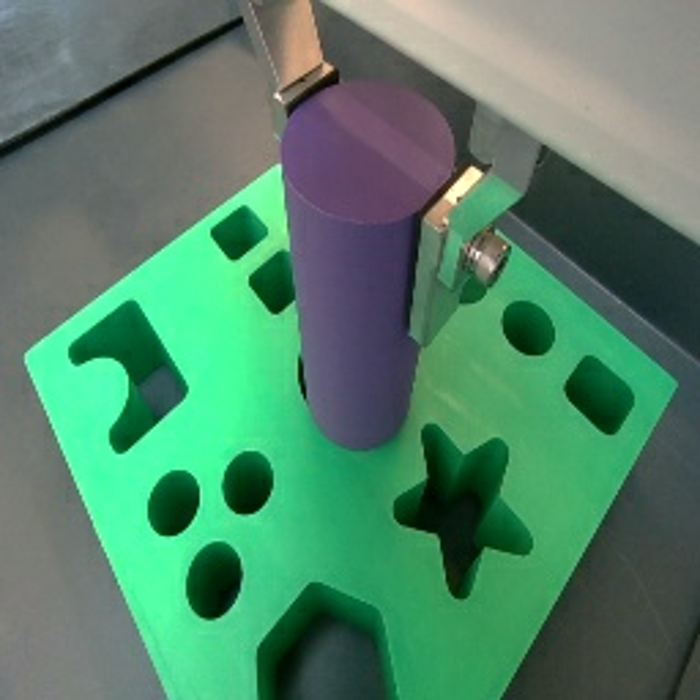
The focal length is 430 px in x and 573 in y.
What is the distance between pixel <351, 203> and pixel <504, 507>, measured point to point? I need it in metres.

approx. 0.124 metres

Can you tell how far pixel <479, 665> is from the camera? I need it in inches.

approx. 5.9 inches

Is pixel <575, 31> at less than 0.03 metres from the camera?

no

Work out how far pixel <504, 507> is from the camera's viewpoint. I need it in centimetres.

approx. 17.8 centimetres

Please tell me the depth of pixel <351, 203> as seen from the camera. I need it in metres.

approx. 0.106 metres

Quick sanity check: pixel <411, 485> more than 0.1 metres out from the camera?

yes

